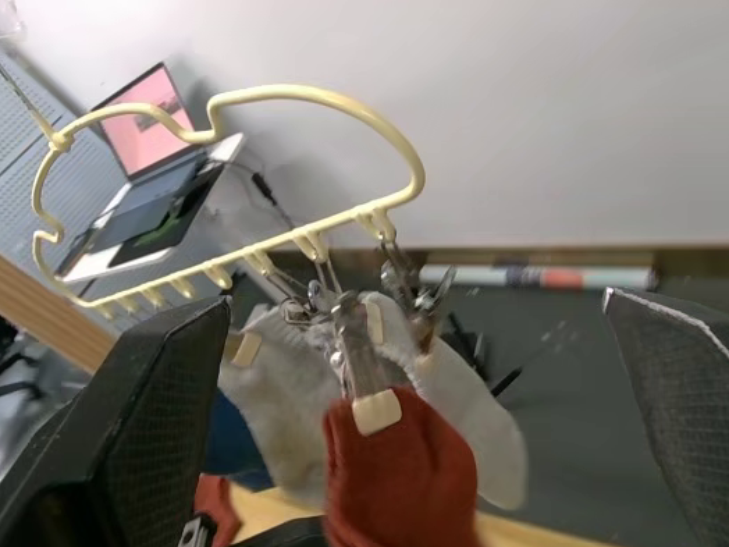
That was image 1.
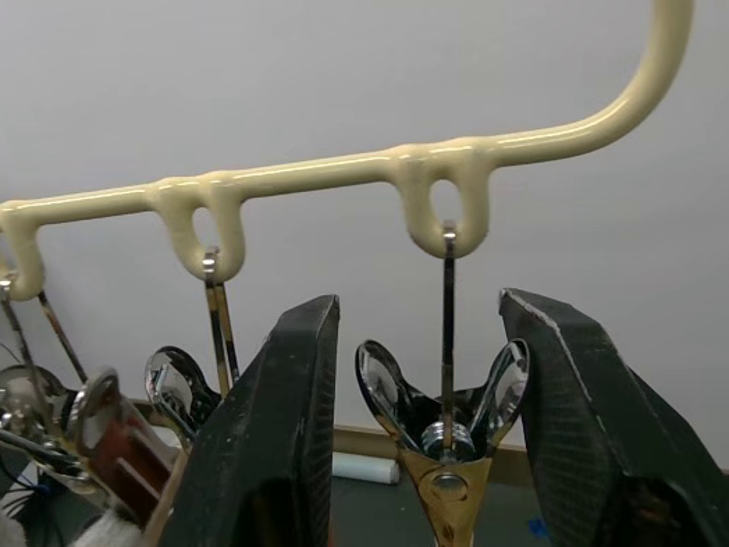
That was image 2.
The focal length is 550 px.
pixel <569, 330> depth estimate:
3.1in.
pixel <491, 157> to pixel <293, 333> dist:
2.0in.
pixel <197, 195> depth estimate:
4.4in.
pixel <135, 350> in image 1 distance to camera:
3.0in.
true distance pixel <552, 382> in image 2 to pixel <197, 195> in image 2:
3.0in.
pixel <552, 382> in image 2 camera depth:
3.1in.
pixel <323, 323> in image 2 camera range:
3.4in.
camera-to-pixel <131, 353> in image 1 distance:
3.0in.
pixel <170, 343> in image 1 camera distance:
3.0in.
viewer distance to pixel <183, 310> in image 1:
3.7in.
